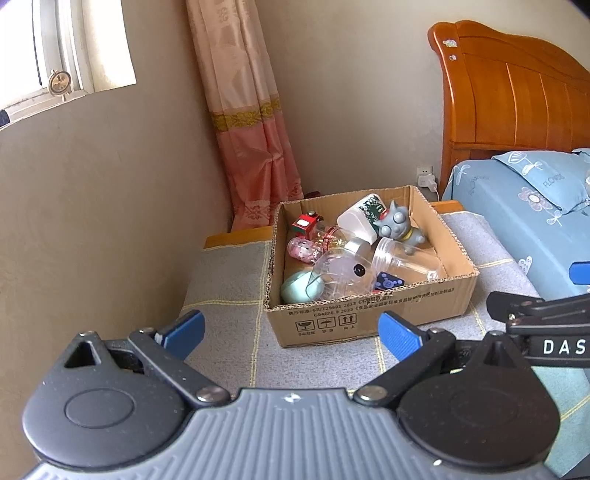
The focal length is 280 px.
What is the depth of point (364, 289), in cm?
30.5
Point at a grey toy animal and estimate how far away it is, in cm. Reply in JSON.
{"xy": [398, 229], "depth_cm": 37.6}
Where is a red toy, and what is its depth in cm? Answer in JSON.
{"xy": [304, 223], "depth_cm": 42.9}
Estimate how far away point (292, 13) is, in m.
0.790
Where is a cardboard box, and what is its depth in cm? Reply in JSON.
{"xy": [369, 321], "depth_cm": 30.0}
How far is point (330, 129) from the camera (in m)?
1.086
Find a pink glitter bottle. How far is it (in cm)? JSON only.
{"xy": [306, 249], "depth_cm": 41.3}
